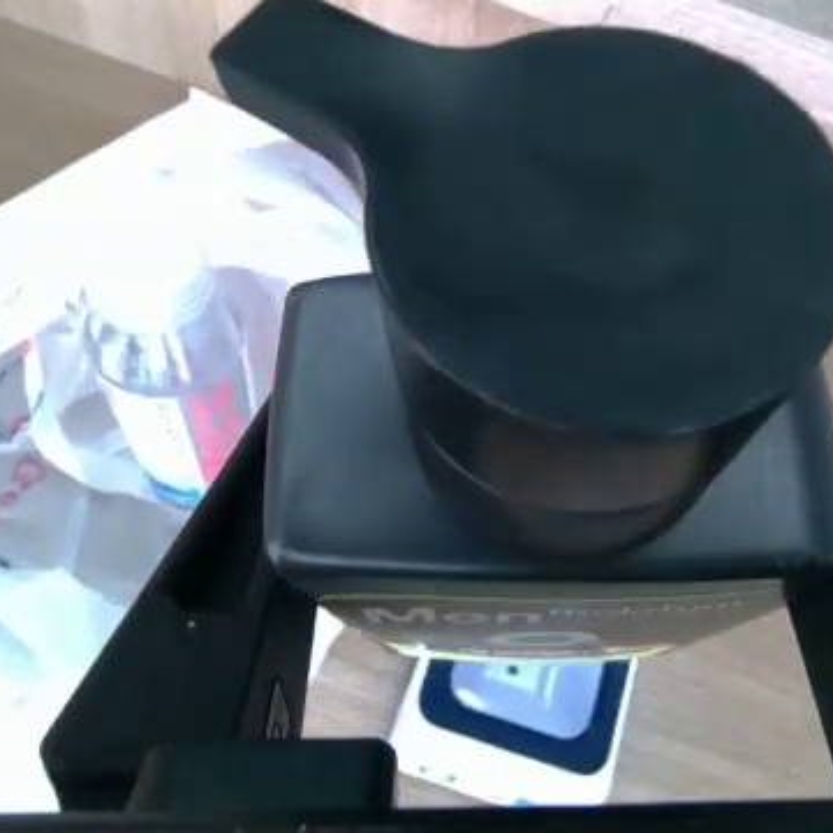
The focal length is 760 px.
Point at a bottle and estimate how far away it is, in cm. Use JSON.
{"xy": [165, 345], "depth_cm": 25.3}
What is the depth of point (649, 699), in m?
0.383
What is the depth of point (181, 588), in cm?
8.3
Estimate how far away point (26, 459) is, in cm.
37.4
